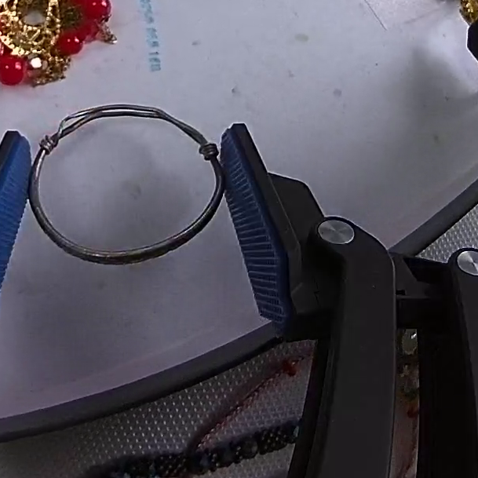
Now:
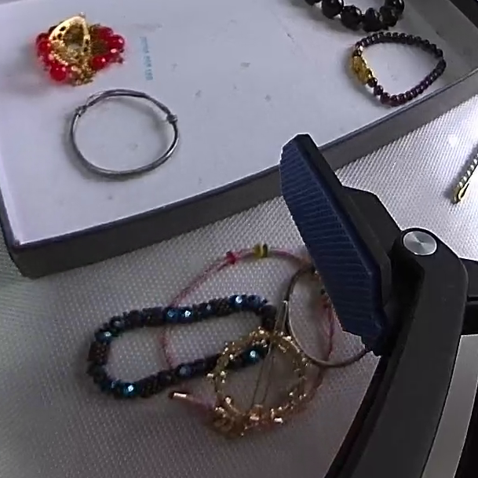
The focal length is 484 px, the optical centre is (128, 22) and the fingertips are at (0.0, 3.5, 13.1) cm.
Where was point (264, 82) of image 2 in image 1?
[331, 66]
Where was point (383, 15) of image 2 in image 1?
out of view
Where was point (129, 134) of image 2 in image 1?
[132, 184]
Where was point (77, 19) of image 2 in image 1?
out of view
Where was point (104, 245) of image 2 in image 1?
[102, 406]
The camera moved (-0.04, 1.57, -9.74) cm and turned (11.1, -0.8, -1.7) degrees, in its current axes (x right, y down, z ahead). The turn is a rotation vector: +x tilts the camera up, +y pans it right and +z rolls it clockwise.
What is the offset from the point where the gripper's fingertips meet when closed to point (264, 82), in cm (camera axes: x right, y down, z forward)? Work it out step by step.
Same point in image 1: (331, 66)
Lens distortion: large, but it mostly cancels out here
With the camera's turn undone = (331, 66) rotated by (-11.1, 0.8, 1.7) degrees = (344, 171)
Disparity in y = 171 - 82 = 89 px
Pixels from centre = 171 - 22 = 149 px
Depth = (focal length × move down - pixels from centre × move ahead) / disparity = (484 × 1.57 - 149 × (-9.74)) / 89 = (759.88 - (-1451.26)) / 89 = 2211.14 / 89 = 24.8 cm
Right of the camera ≈ 7.2 cm
Down from the camera ≈ 3.2 cm
From the fingertips = (right, down, depth) - fingertips = (7.2, 3.2, 24.8) - (0.0, 3.5, 13.1) = (7.2, -0.3, 11.7) cm
Between the fingers? no
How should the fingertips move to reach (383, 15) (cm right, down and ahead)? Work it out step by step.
Same point in image 1: out of view, so can't triangulate
Depth by eye ≈ 27.8 cm
Right of the camera ≈ 16.3 cm
Down from the camera ≈ -0.5 cm
From the fingertips = (right, down, depth) - fingertips = (16.3, -0.5, 27.8) - (0.0, 3.5, 13.1) = (16.3, -4.0, 14.7) cm
Between the fingers? no
